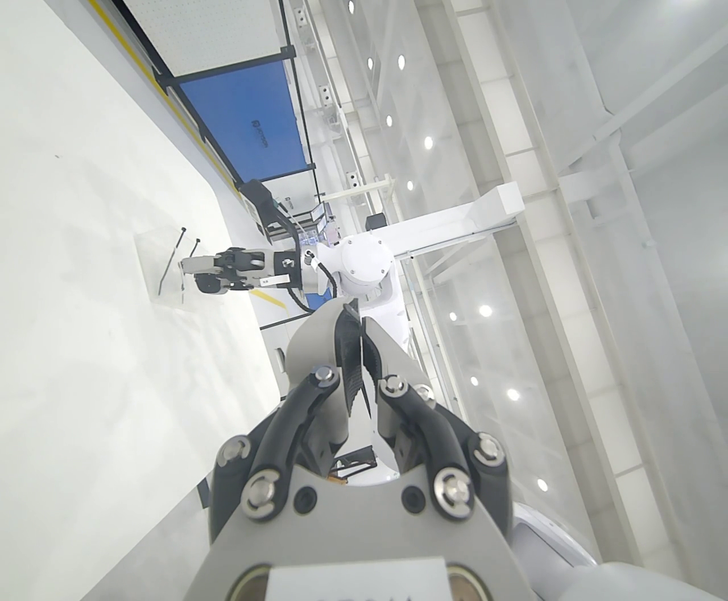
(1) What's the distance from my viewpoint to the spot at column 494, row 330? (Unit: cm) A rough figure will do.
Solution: 361
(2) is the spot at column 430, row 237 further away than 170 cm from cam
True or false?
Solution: True
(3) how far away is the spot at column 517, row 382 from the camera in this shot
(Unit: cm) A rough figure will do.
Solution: 347
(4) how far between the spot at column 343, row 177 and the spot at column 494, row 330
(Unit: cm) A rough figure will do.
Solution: 340
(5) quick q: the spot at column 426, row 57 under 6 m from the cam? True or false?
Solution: True
